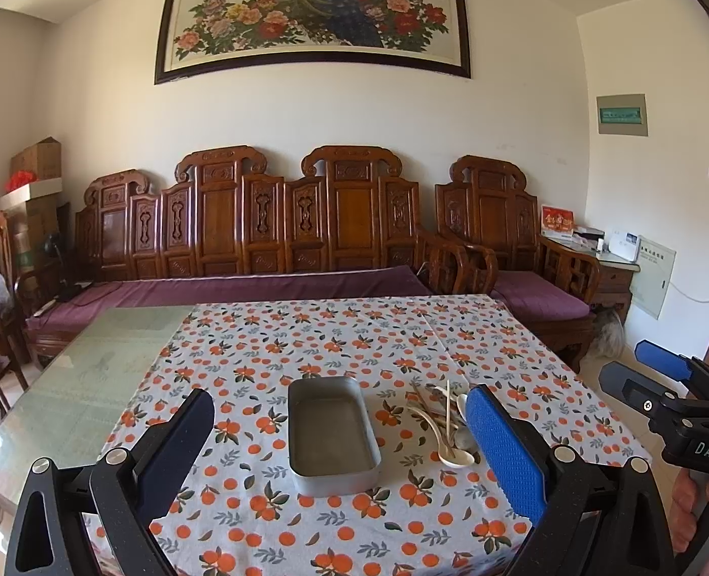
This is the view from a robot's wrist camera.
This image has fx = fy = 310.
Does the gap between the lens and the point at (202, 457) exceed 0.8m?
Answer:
no
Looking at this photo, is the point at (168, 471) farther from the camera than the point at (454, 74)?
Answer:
no
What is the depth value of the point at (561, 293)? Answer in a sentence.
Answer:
The range from the camera to the point at (561, 293) is 1.33m.
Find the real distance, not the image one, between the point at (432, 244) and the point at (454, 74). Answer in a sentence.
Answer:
The actual distance between the point at (432, 244) and the point at (454, 74) is close to 1.06m.
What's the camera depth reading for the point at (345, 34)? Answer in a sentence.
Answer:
As far as I can tell, the point at (345, 34) is 1.29m from the camera.
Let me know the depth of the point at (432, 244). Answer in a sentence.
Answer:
The point at (432, 244) appears at a camera distance of 1.39m.
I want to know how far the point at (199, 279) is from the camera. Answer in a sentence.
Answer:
Seen from the camera, the point at (199, 279) lies at a depth of 1.46m.
